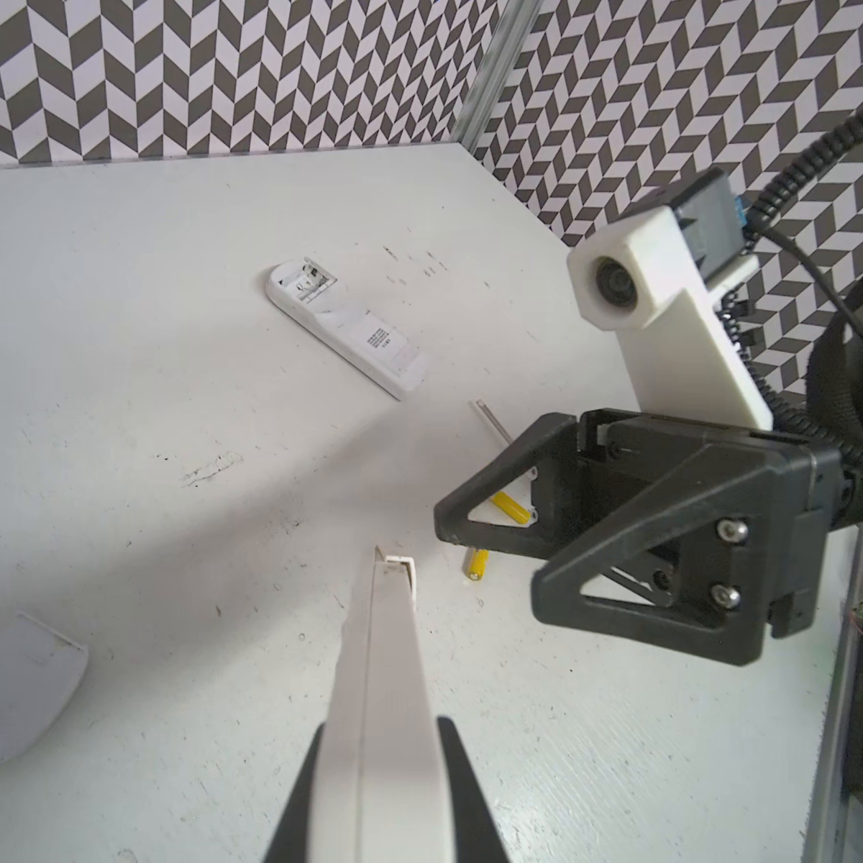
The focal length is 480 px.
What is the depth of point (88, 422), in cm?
28.7
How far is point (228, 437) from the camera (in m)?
0.317
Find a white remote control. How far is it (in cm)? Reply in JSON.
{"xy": [308, 292], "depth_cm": 39.8}
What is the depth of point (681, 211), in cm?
16.1
